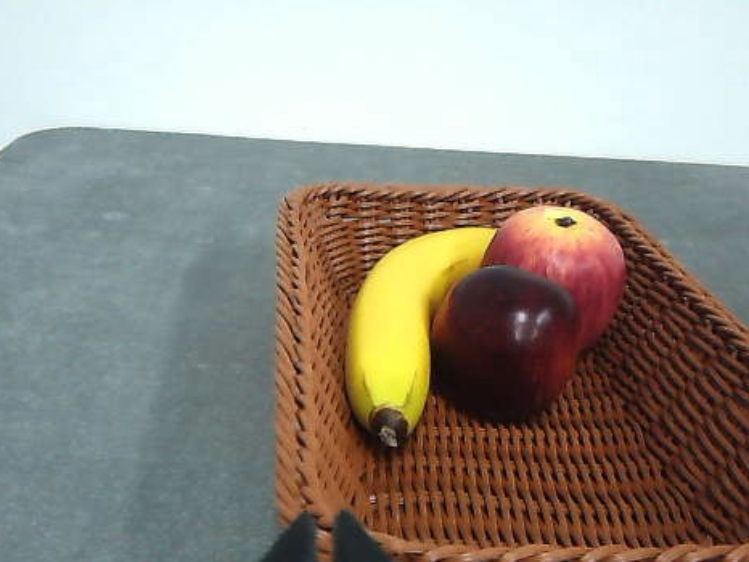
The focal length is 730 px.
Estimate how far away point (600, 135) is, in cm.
70.4
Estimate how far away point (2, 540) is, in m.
0.270
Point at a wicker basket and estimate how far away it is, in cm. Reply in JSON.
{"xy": [698, 440], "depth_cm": 29.5}
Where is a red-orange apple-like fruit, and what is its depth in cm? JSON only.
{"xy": [564, 249], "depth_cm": 33.6}
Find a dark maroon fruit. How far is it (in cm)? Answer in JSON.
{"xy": [507, 339], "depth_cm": 29.8}
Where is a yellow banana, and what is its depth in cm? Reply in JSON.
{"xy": [397, 326], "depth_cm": 31.5}
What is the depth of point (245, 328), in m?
0.408
